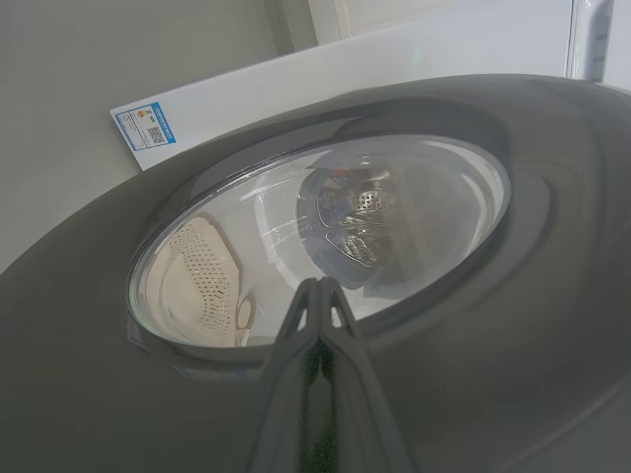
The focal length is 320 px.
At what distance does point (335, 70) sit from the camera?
1.381 feet

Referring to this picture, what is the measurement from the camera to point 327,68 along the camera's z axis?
1.387ft

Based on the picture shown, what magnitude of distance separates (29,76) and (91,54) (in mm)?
113

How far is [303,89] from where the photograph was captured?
0.44m

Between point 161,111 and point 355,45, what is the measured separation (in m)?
0.35

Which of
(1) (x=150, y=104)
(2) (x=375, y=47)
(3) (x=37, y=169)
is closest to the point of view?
(2) (x=375, y=47)

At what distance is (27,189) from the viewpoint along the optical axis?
45.4 centimetres

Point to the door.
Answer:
[572,223]

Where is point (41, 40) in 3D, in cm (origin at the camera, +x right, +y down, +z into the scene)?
(-40.9, -29.3, 46.5)

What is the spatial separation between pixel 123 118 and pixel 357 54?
0.44 meters

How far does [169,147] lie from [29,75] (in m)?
0.21

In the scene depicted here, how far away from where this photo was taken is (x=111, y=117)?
56.4cm

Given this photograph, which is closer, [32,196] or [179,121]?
[32,196]

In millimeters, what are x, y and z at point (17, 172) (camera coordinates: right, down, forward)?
(-413, -89, 444)

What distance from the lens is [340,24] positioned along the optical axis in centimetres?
41.3

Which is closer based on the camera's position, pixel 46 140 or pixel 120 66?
pixel 46 140

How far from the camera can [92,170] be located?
53.6 centimetres

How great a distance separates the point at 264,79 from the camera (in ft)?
1.48
